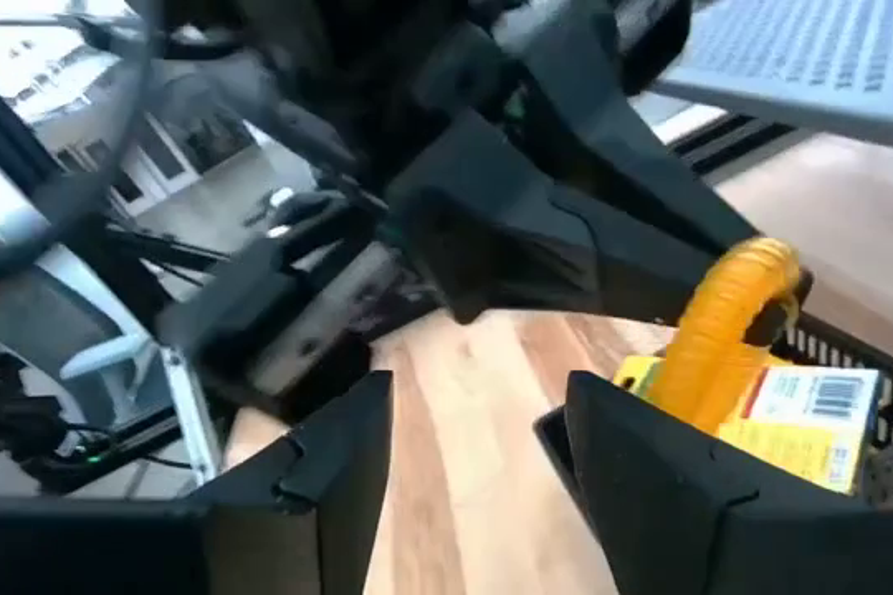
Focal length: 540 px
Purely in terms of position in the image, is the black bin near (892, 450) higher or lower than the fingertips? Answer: Lower.
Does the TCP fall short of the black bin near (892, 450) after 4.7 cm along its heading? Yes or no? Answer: Yes.
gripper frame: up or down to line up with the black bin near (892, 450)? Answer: Down.
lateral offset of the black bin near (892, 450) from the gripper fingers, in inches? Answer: Right 7.0 in.
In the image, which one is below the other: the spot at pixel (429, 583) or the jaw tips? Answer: The spot at pixel (429, 583).
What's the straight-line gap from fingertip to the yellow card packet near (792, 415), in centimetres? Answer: About 19.0 cm.
